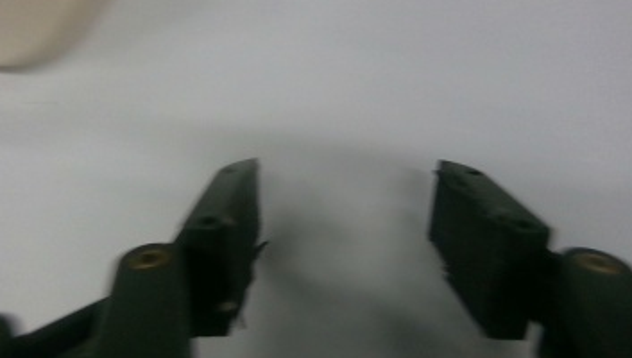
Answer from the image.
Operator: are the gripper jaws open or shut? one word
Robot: open
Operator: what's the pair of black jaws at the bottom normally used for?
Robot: gripping and holding objects
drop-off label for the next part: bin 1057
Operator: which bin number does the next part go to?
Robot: bin 1057
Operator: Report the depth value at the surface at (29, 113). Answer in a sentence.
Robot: The range from the camera to the surface at (29, 113) is 5.8 in.
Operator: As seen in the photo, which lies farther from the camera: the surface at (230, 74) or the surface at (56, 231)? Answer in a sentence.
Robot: Out of the surface at (230, 74) and the surface at (56, 231), the one further from the camera is the surface at (230, 74).
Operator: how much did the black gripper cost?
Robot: can't tell from the photo
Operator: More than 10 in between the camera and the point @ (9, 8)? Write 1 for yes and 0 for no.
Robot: 0
